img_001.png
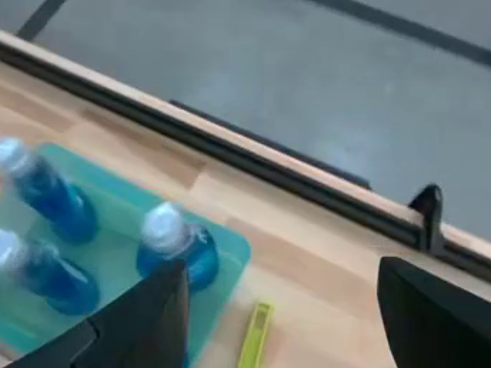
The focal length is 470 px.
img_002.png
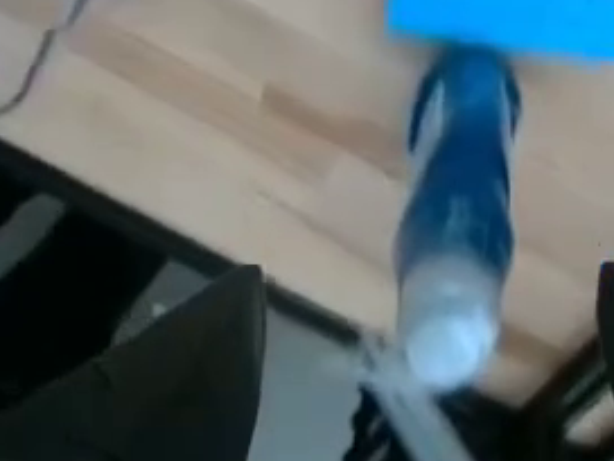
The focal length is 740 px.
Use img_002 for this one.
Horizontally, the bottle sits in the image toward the right.
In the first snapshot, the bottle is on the left.
